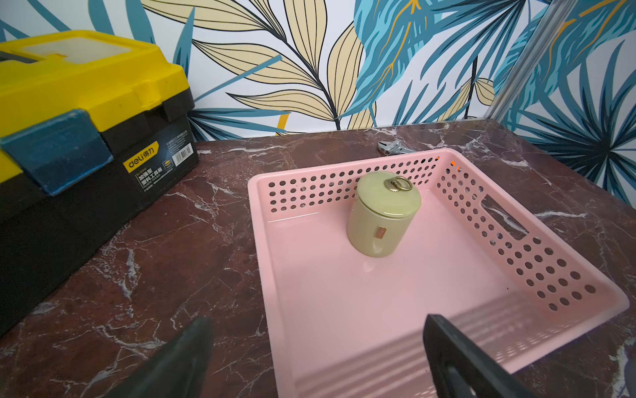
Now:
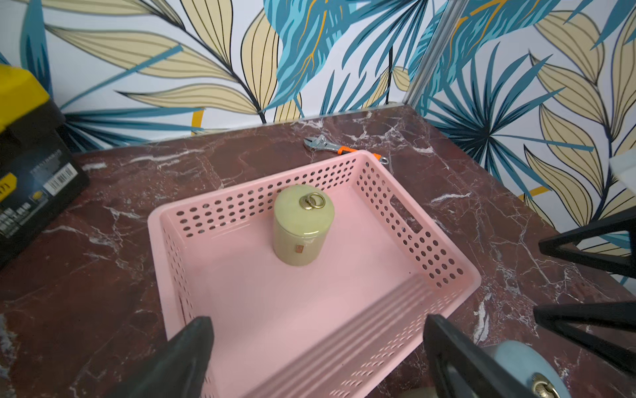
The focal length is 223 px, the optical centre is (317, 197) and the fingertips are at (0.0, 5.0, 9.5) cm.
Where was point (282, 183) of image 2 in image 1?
[362, 171]
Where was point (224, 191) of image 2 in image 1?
[310, 169]
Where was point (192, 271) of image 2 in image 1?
[273, 243]
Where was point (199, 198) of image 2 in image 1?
[289, 172]
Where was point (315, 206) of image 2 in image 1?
[402, 188]
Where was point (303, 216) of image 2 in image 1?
[389, 196]
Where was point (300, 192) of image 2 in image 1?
[384, 176]
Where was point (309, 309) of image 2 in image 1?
[384, 302]
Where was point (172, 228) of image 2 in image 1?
[263, 197]
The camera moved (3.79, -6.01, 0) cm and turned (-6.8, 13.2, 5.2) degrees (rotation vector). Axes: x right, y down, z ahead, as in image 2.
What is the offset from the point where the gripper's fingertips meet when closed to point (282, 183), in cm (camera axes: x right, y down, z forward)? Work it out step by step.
Match in image 1: (362, 171)
Lens distortion: small
Corrected for the turn = (362, 171) rotated by (6.8, -13.2, -5.2) degrees = (307, 143)
Parallax in y = 143 - 183 = -40 px
Pixels from centre = 143 - 197 = -54 px
Depth = (focal length * move down - pixels from centre * move ahead) / parallax = (223 * (-6.01) - (-54) * 0) / (-40) = (-1340.23 - 0) / (-40) = -1340.23 / (-40) = 33.5 cm
Right of the camera = (x - centre x) * depth / focal length = (282 - 317) * 33.5 / 223 = -5.3 cm
Down from the camera = (y - centre y) * depth / focal length = (183 - 197) * 33.5 / 223 = -2.1 cm
From the fingertips = (right, down, depth) - fingertips = (-5.3, -2.1, 33.5) - (0.0, 5.0, 9.5) = (-5.3, -7.1, 24.0) cm
Between the fingers? no
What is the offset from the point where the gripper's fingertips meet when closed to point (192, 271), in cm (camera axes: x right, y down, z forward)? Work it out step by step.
Match in image 1: (273, 243)
Lens distortion: small
Corrected for the turn = (273, 243) rotated by (6.8, -13.2, -5.2) degrees = (221, 225)
Parallax in y = 225 - 271 = -46 px
Pixels from centre = 225 - 197 = 28 px
Depth = (focal length * move down - pixels from centre * move ahead) / parallax = (223 * (-6.01) - 28 * 0) / (-46) = (-1340.23 - 0) / (-46) = -1340.23 / (-46) = 29.1 cm
Right of the camera ~ -16.4 cm
Down from the camera ~ 9.0 cm
From the fingertips = (right, down, depth) - fingertips = (-16.4, 9.0, 29.1) - (0.0, 5.0, 9.5) = (-16.4, 4.0, 19.6) cm
Between the fingers? no
